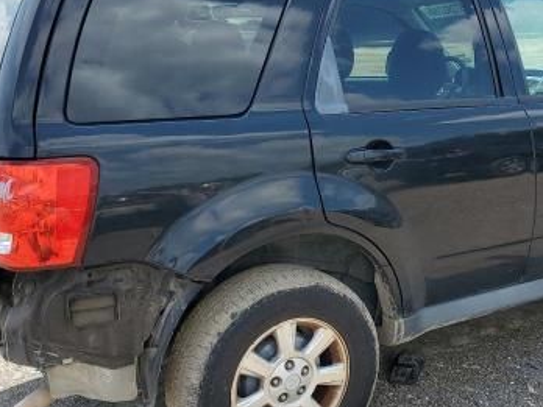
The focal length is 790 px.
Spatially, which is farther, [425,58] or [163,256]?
[425,58]

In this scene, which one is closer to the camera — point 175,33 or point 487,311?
point 175,33

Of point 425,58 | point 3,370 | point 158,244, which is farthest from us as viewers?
point 3,370

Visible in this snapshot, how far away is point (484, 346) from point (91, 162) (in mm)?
2400

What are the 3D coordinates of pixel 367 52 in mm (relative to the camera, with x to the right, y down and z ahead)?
(372, -584, 3070)

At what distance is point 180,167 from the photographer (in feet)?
8.57

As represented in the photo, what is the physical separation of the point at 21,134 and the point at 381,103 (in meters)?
1.30

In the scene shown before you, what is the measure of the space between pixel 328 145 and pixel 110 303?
93cm

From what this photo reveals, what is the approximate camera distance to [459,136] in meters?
3.14

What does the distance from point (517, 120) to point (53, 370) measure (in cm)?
207

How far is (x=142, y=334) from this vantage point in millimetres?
2681

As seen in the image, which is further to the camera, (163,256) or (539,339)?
(539,339)

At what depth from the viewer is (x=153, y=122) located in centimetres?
261

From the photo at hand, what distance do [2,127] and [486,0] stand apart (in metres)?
2.03

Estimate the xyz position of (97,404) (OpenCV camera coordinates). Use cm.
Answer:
(-79, 92, 367)

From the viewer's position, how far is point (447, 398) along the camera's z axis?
352 cm

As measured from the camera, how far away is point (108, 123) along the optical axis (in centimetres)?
255

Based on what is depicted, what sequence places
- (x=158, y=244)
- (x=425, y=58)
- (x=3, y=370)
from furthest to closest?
1. (x=3, y=370)
2. (x=425, y=58)
3. (x=158, y=244)

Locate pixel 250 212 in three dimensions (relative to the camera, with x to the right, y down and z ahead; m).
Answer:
(-0.07, 0.03, 2.69)

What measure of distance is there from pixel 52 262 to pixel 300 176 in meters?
0.87

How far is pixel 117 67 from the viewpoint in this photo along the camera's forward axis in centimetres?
260

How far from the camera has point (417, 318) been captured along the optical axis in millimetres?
3211

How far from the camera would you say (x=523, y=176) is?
10.9 ft
